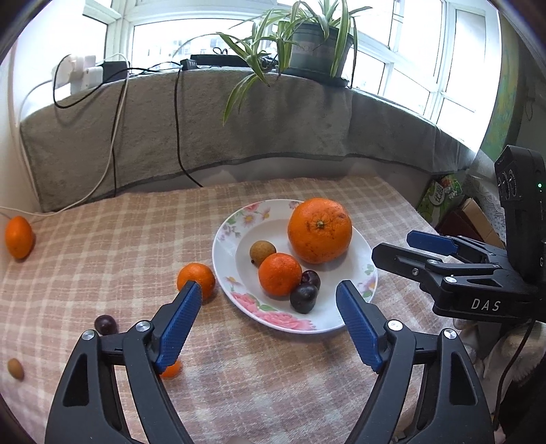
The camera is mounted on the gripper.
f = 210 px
Say how much deeper pixel (372, 82) sits than pixel (89, 258). Reply in plain English. Answer: Close to 86 cm.
What is the depth separation between pixel (282, 305) and pixel (192, 183), the farther of the two? Reply in plain English. Answer: Around 16 cm deeper.
Check which of pixel (415, 213) and pixel (401, 96) is farther from the camera. Reply in plain English. Answer: Pixel (401, 96) is the farther one.
depth from camera for pixel (278, 194)
Reply in plain English. Answer: About 35 cm.
